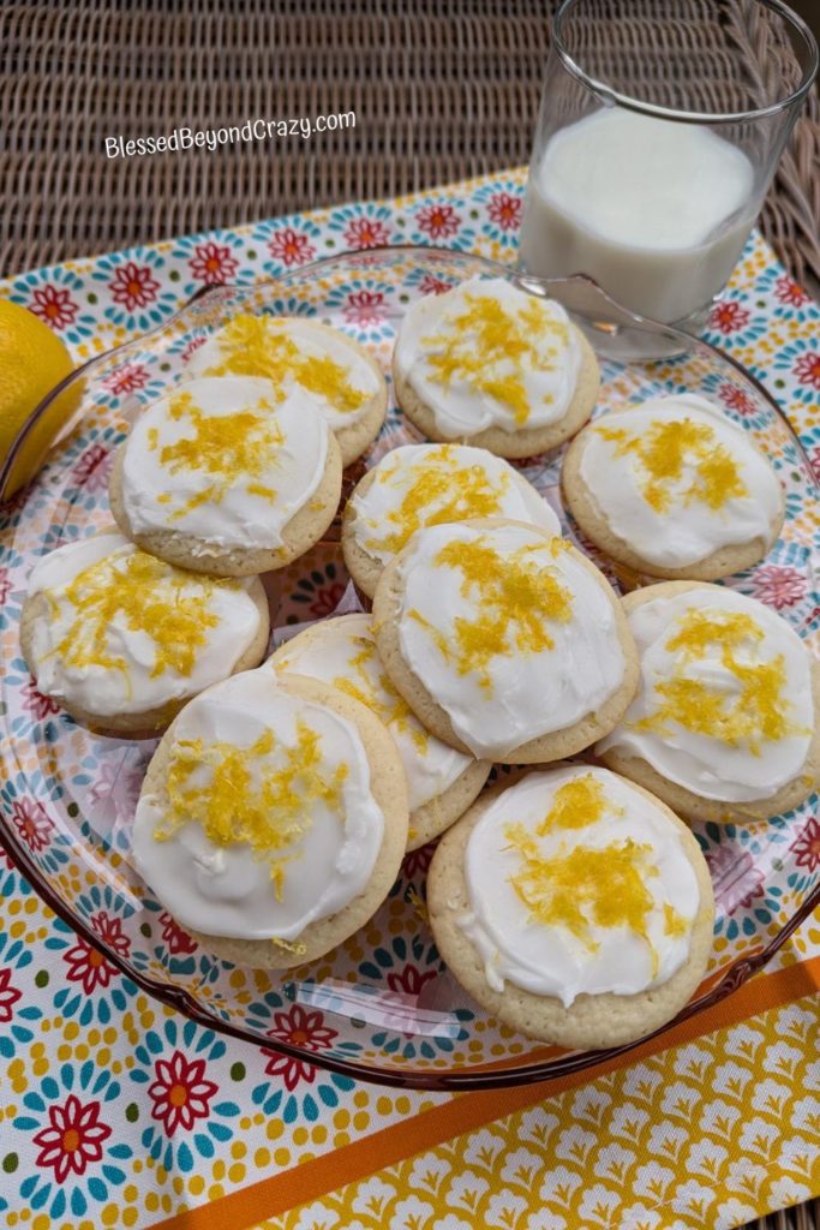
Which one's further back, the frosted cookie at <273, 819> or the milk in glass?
the milk in glass

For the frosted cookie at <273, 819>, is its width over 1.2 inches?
yes

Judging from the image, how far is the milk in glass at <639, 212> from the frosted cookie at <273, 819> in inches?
9.8 inches

